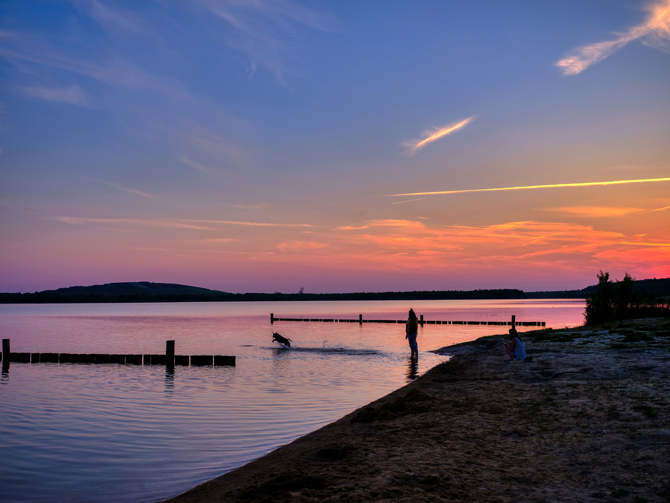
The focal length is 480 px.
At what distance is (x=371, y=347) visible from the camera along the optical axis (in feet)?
116

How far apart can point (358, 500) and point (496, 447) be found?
126 inches

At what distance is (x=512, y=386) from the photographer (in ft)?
45.4

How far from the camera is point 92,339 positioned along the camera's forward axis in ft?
150

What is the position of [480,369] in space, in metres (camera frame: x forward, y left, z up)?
(19.20, -5.88, -4.73)

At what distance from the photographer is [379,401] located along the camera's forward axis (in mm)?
14820

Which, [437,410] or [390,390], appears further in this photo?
[390,390]

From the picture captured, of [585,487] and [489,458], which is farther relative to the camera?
[489,458]

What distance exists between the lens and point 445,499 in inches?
238

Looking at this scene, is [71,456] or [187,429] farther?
[187,429]

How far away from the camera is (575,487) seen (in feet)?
20.1

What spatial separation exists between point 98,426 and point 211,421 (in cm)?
306

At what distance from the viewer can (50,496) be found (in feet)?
27.8

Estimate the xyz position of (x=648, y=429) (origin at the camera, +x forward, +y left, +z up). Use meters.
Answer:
(7.98, -5.24, -2.98)

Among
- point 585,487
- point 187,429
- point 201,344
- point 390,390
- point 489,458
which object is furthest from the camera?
point 201,344

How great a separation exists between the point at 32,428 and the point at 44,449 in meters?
2.68

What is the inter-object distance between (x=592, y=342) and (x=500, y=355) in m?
4.28

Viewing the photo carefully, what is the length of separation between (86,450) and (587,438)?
10.7 meters

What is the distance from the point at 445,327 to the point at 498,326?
637 centimetres

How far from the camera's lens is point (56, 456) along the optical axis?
10.8 meters

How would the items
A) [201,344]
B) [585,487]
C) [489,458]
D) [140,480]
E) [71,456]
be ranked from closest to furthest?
[585,487], [489,458], [140,480], [71,456], [201,344]

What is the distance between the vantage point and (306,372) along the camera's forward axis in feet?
74.7

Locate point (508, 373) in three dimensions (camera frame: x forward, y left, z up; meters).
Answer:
(16.58, -6.04, -4.23)
